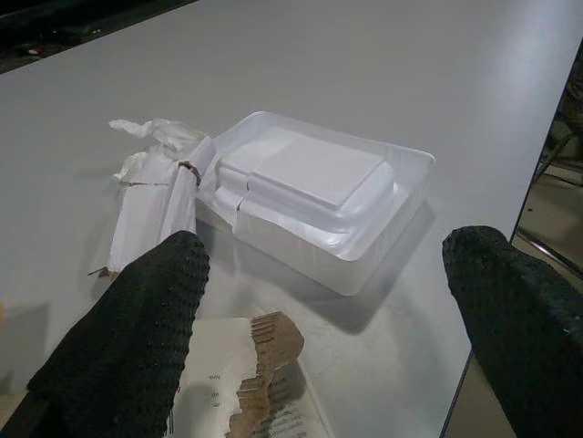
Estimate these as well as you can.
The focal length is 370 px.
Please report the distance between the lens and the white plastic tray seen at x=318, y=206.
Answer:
~7.4in
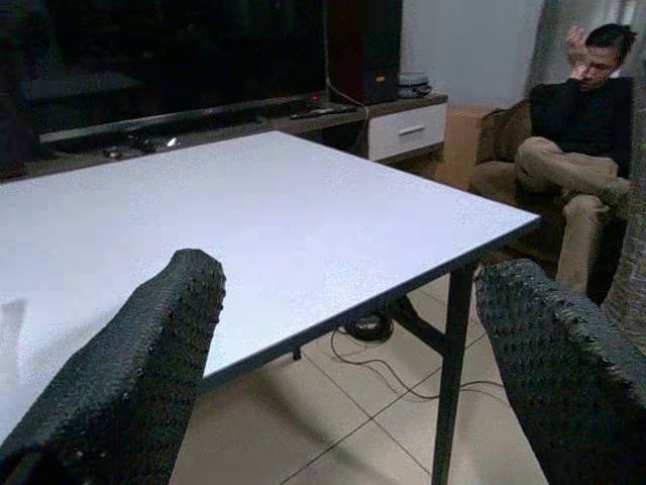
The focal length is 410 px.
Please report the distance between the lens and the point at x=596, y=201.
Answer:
~40.1in
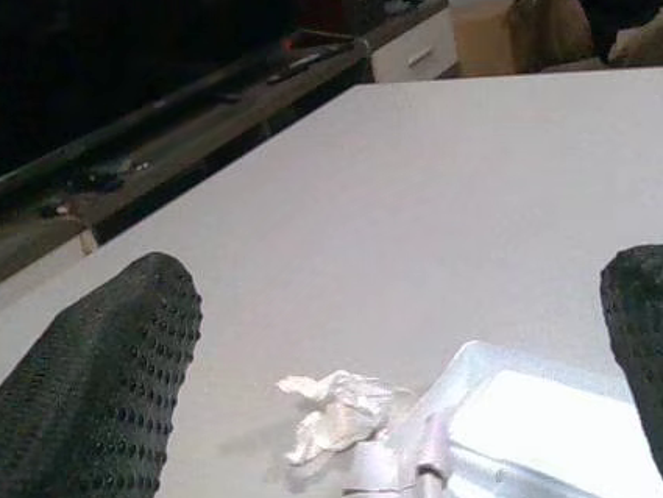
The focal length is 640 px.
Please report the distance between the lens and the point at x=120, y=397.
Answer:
~2.8in
